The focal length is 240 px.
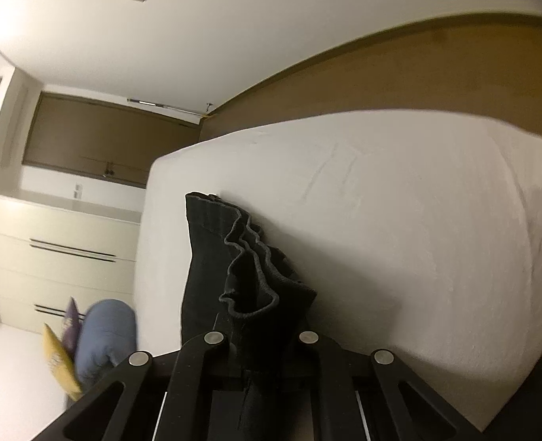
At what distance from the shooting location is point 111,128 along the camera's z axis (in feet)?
7.150

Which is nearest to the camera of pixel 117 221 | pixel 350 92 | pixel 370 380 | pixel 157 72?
pixel 370 380

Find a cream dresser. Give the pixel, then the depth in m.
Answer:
[65, 257], 1.873 m

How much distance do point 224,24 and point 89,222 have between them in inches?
85.84

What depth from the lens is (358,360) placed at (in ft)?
0.235

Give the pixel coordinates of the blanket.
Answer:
[104,335]

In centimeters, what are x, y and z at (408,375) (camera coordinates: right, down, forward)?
(4.5, 5.0, 5.9)

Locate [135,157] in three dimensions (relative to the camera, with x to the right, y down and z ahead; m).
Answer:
(-1.484, -0.706, 2.347)

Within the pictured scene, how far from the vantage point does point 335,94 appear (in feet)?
3.509

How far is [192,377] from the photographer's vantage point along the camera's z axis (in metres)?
0.059

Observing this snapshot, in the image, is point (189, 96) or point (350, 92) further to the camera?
point (189, 96)

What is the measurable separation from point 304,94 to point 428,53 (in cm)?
75.5

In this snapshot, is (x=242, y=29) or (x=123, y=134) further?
(x=123, y=134)

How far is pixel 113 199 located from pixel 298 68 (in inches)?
87.92

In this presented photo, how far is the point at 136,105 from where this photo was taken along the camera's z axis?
2.242 meters

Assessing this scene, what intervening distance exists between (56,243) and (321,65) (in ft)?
9.271

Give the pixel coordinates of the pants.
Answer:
(242, 264)

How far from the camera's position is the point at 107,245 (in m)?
2.114

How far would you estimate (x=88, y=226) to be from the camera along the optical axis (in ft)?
6.577

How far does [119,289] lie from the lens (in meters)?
2.165
